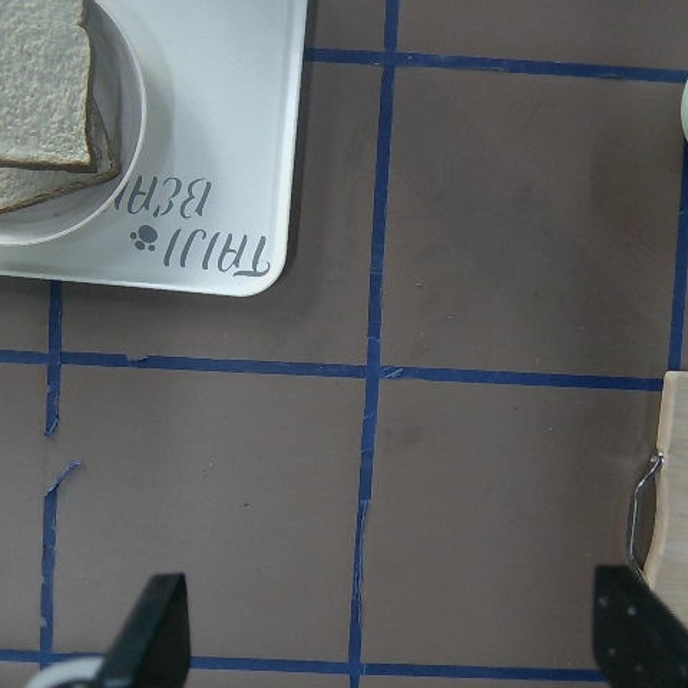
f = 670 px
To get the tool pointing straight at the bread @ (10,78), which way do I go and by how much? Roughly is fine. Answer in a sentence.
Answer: Before approaching the bread @ (10,78), the arm must first move 24 centimeters to the left and 21 centimeters up.
